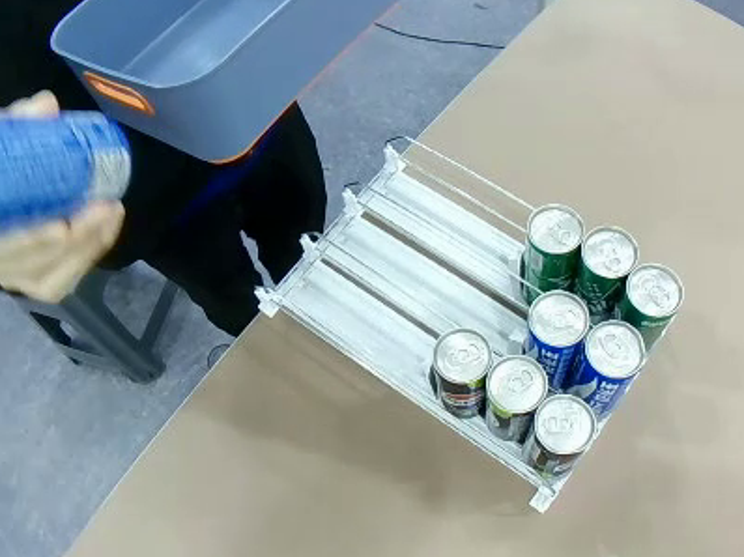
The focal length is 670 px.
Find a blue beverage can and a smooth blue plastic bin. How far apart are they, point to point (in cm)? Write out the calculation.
Blue beverage can: pixel (610, 359), depth ≈ 54.1 cm
Smooth blue plastic bin: pixel (212, 32), depth ≈ 54.7 cm
Offset in the image plane ≈ 46.1 cm
Depth offset = 54.7 - 54.1 = 0.6 cm
Total distance = sqrt(offset in the image plane^2 + depth offset^2) = sqrt(46.1^2 + 0.6^2) = 46.1 cm
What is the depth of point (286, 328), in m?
0.730
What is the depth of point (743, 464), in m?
0.641
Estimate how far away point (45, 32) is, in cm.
49.9
